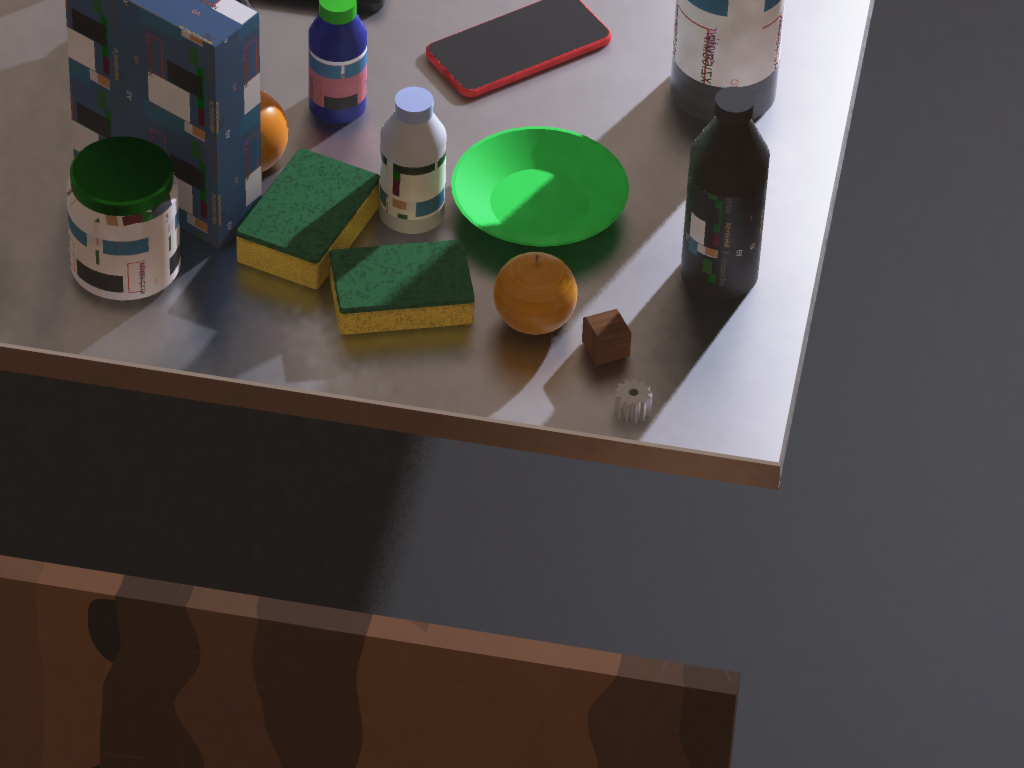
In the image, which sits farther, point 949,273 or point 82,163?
point 949,273

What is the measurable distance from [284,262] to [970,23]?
5.855 feet

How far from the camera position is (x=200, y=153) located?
3382 millimetres

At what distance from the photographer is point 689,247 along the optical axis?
11.155ft

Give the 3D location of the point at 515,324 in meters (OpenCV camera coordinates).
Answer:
(0.003, -0.046, 3.359)

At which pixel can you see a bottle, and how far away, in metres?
[412,164], 3.408 metres

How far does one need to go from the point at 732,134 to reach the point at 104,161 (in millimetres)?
483

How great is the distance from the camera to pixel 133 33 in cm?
334.7

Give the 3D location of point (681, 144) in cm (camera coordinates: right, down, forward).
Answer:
(13.8, -19.5, 354.6)

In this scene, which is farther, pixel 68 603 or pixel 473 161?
pixel 473 161

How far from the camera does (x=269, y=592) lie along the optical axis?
171.49 inches

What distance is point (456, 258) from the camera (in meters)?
3.40

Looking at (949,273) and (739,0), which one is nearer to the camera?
(739,0)

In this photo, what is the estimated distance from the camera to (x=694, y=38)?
3.52 meters

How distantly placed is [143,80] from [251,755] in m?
0.60

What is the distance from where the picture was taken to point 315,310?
3.40m

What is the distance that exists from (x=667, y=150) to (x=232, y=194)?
36.9 cm

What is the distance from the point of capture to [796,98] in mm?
3591
